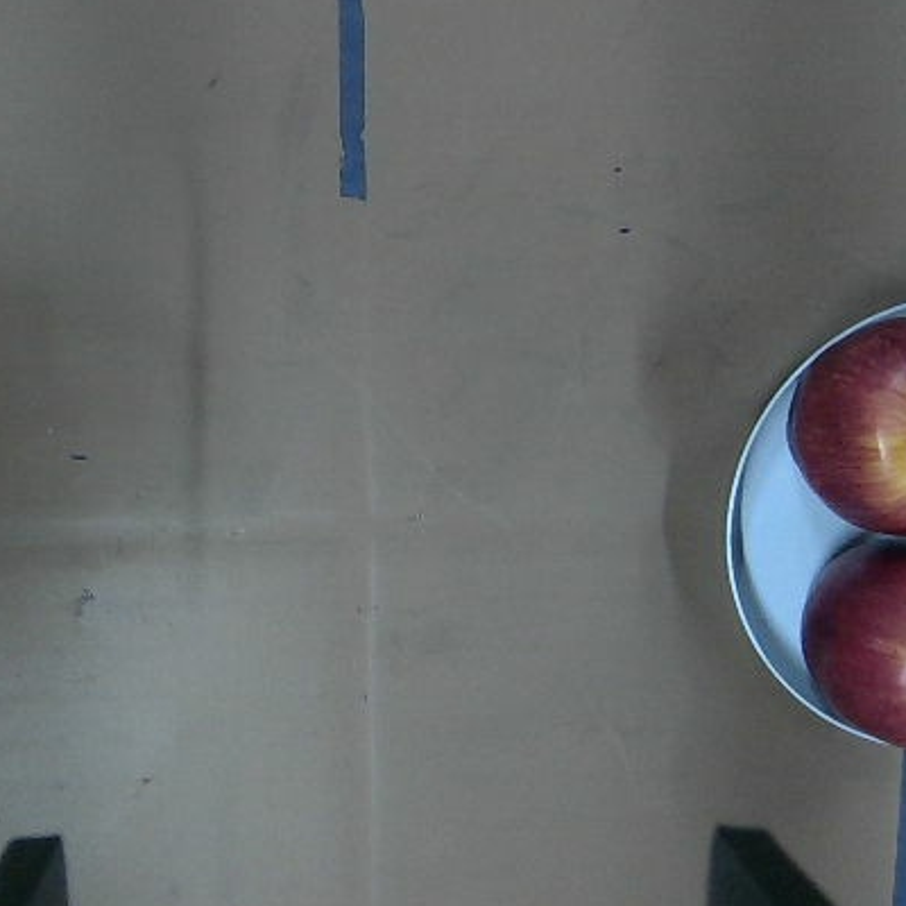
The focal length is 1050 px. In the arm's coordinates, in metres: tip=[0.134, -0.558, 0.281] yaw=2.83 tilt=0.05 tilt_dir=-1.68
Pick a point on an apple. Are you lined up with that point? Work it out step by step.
Apple: pixel (904, 422)
Spot straight below the gripper: (342, 578)
Error right in the picture ≈ 0.191 m
Error up in the picture ≈ 0.062 m
Picture right, in the arm's axes = (cos(yaw), sin(yaw)) = (cos(2.83), sin(2.83)) = (-0.952, 0.307)
Picture up, in the arm's axes = (-sin(yaw), cos(yaw)) = (-0.307, -0.952)
Move = error right · picture right + error up · picture up = 0.191 · (-0.952, 0.307) + 0.062 · (-0.307, -0.952) = (-0.201, 0.000) m
New position = tip + move = (0.134, -0.558) + (-0.201, 0.000) = (-0.067, -0.558) m
Length of the move = √((-0.201)² + 0.000²) = 0.201 m
Lined up (within 0.02 m)? 0.201 ≥ 0.02, so no
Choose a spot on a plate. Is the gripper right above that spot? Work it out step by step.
Plate: pixel (784, 533)
Spot straight below the gripper: (342, 578)
Error right in the picture ≈ 0.179 m
Error up in the picture ≈ 0.017 m
Picture right, in the arm's axes = (cos(yaw), sin(yaw)) = (cos(2.83), sin(2.83)) = (-0.952, 0.307)
Picture up, in the arm's axes = (-sin(yaw), cos(yaw)) = (-0.307, -0.952)
Move = error right · picture right + error up · picture up = 0.179 · (-0.952, 0.307) + 0.017 · (-0.307, -0.952) = (-0.176, 0.039) m
New position = tip + move = (0.134, -0.558) + (-0.176, 0.039) = (-0.042, -0.519) m
Length of the move = √((-0.176)² + 0.039²) = 0.180 m
Lined up (within 0.02 m)? 0.180 ≥ 0.02, so no
